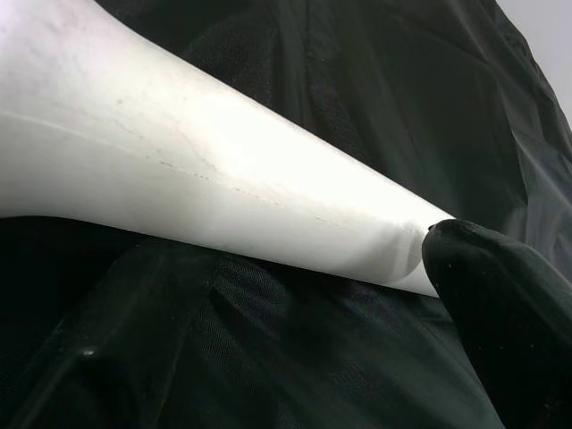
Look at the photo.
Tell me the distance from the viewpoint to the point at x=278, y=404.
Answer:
10.0 centimetres
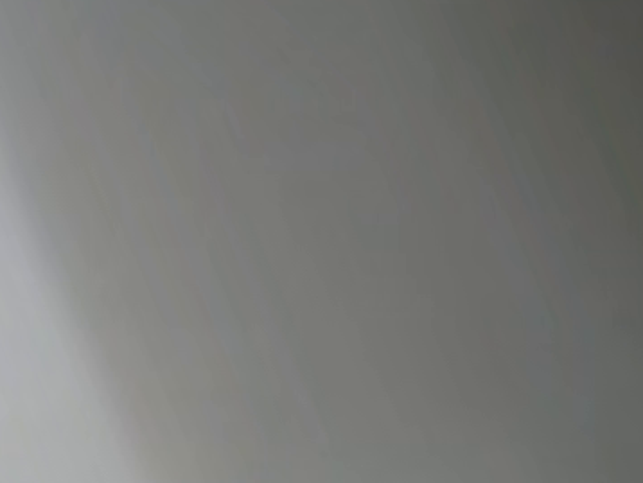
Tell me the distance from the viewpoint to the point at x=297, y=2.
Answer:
8.3 centimetres
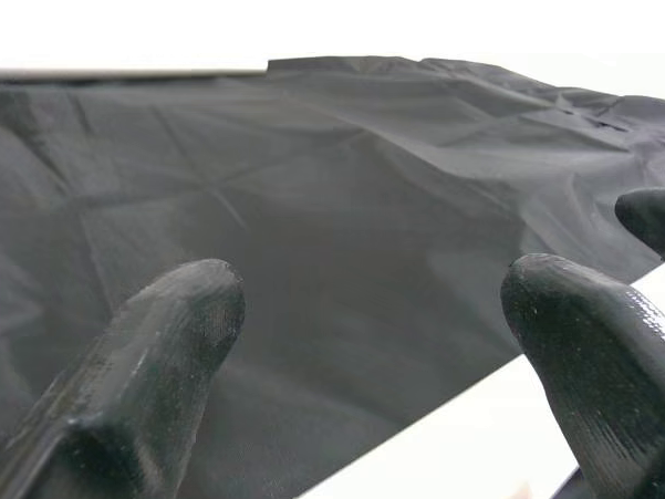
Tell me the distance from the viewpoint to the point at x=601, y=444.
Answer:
6.9 centimetres
